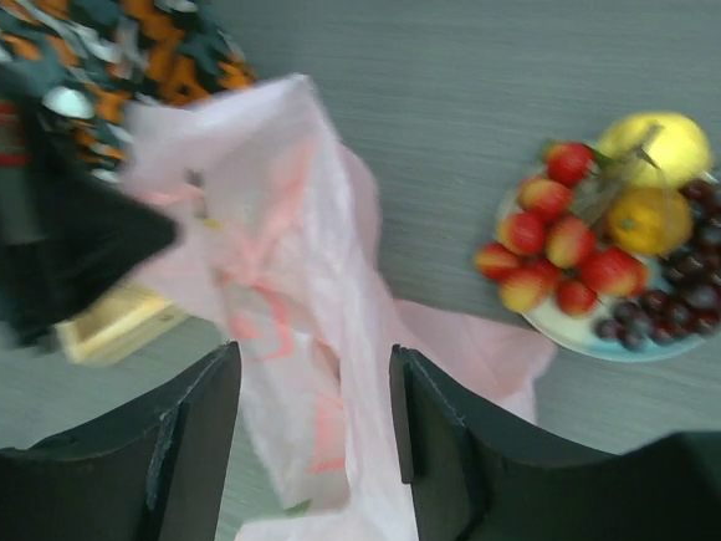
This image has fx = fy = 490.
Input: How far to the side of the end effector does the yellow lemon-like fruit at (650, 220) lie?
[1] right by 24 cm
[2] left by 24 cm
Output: [1] right by 24 cm
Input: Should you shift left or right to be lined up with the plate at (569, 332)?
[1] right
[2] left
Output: [1] right
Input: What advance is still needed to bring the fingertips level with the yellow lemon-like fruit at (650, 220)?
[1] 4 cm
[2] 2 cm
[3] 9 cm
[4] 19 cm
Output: [4] 19 cm
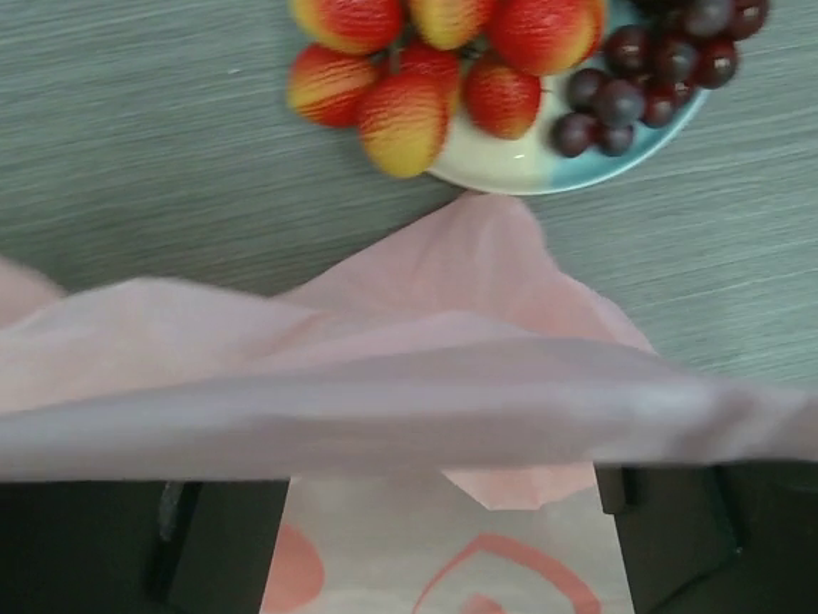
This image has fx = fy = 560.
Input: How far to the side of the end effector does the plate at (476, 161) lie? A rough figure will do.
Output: right by 1 cm
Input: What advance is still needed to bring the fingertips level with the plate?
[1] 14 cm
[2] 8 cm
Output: [1] 14 cm
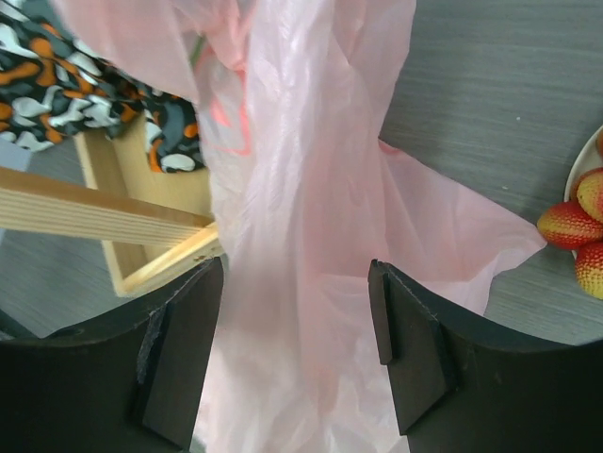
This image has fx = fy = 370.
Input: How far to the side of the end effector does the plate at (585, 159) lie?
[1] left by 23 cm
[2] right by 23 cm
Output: [2] right by 23 cm
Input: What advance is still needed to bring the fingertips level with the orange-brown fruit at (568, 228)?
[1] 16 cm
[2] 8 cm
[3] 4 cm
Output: [2] 8 cm
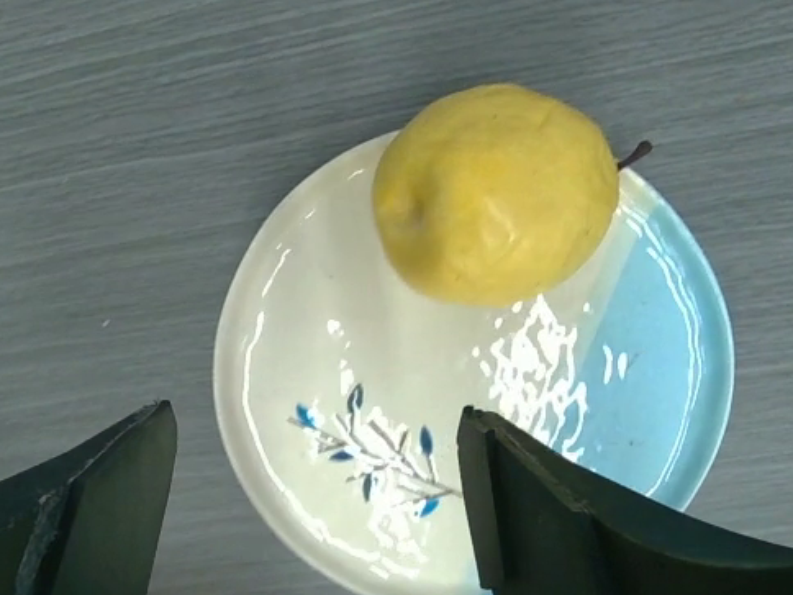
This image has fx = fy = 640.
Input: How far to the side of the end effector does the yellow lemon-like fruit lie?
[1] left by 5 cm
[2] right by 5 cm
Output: [2] right by 5 cm
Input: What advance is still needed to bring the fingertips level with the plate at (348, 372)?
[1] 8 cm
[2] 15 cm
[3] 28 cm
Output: [1] 8 cm
